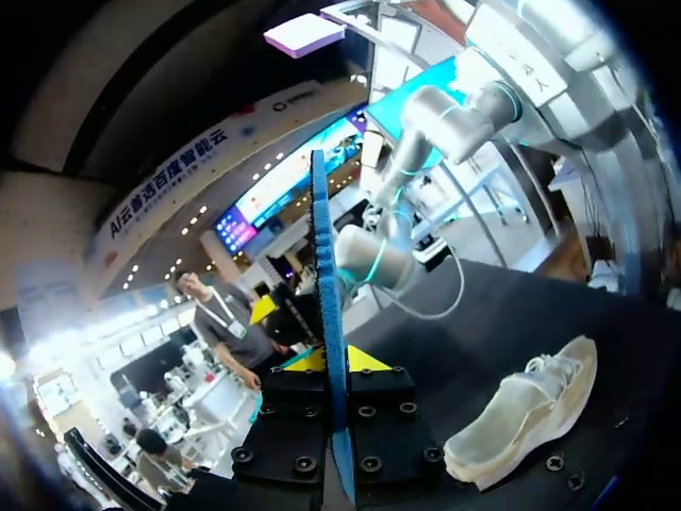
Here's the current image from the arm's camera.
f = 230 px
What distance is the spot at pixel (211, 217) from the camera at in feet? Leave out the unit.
21.1
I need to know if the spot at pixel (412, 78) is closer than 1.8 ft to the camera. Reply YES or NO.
NO.
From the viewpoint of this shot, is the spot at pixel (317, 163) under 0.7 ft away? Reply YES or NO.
YES.
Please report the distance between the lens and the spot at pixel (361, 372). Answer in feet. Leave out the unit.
0.3
